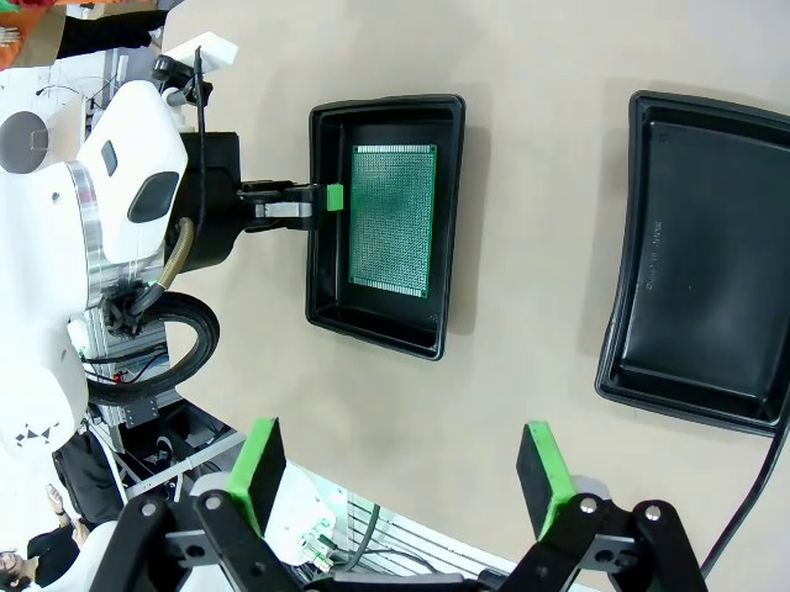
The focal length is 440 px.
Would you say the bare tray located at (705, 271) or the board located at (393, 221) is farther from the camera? The board
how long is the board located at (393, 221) 4.7 in
